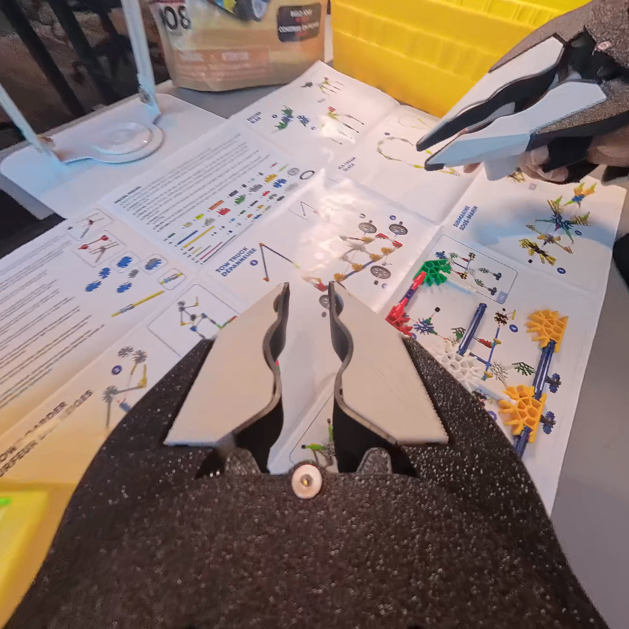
<question>Work out whether the big white instruction sheet @ [85, 327] or the tan box @ [238, 44] is the more distant one.
Options: the tan box | the big white instruction sheet</question>
<answer>the tan box</answer>
<question>quick q: pixel [153, 442] farther from cam than the green connector @ [433, 272]?
Options: Yes | No</question>
<answer>No</answer>
<question>I want to know how far the white connector @ [456, 362] is from the camera.
Options: 189mm | 114mm</question>
<answer>189mm</answer>
<question>Who's closer to the camera, pixel [60, 485] or pixel [532, 14]?
Options: pixel [532, 14] | pixel [60, 485]</question>
<answer>pixel [60, 485]</answer>
<question>When you look at this picture and think about how far things are from the camera, which would you say is nearer, the yellow bin @ [425, 50] or pixel [435, 264]?
Options: the yellow bin @ [425, 50] | pixel [435, 264]</question>
<answer>pixel [435, 264]</answer>
<question>What depth does the camera see pixel [591, 334] at?
Options: 210mm | 112mm</question>
<answer>210mm</answer>
<question>Tell me if pixel [288, 322] is beyond 300mm from the camera.
Options: Yes | No</question>
<answer>No</answer>
<question>Now find how far the green connector @ [433, 272] is from the big white instruction sheet @ [85, 327].
Options: 172mm | 770mm | 467mm | 284mm</question>
<answer>284mm</answer>
